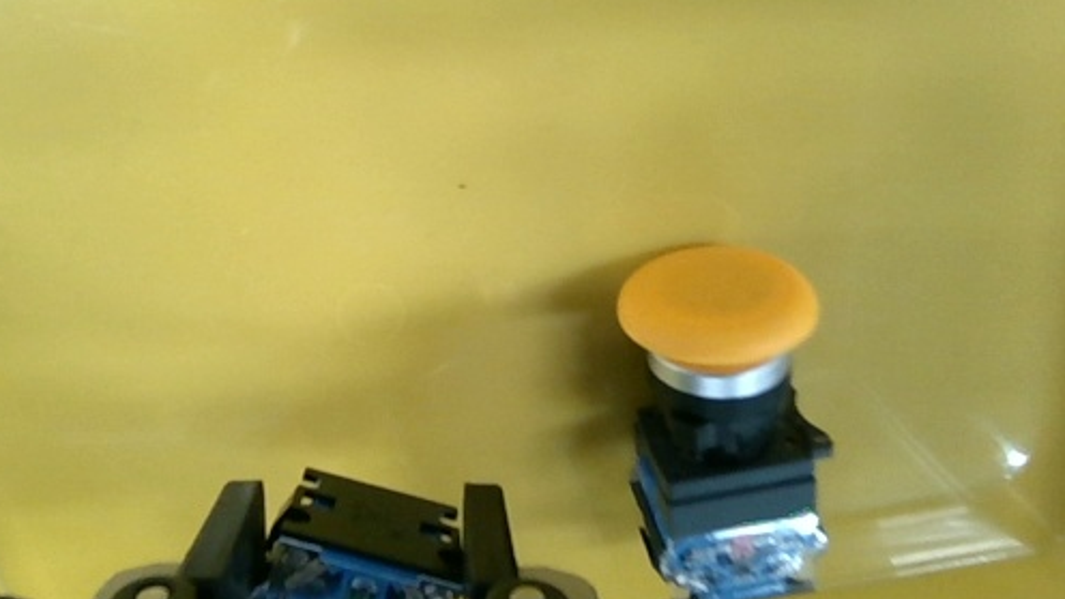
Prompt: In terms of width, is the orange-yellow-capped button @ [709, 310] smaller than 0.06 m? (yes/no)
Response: Yes.

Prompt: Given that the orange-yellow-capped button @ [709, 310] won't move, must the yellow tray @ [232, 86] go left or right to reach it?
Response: right

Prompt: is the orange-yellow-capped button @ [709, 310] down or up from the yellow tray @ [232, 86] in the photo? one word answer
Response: down

